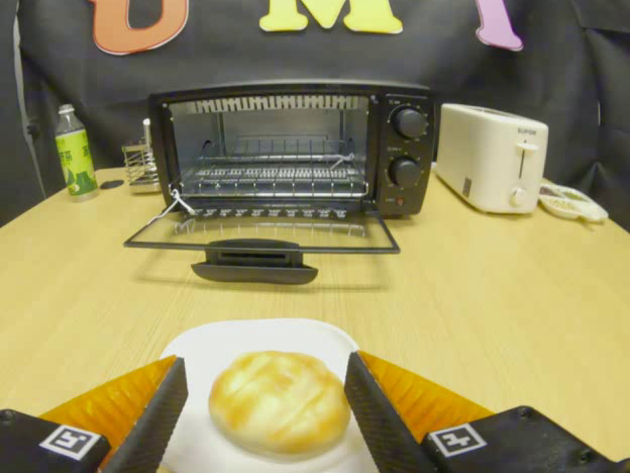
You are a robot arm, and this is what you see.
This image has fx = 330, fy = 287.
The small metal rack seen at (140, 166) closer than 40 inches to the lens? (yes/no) Yes.
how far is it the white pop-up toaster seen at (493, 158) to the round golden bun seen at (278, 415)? 17.3 inches or so.
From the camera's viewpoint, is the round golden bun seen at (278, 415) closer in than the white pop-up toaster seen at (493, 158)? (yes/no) Yes.
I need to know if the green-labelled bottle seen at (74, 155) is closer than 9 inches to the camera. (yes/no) No.
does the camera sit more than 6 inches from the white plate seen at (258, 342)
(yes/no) Yes.
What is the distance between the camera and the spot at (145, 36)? Maybe 22.8 inches.
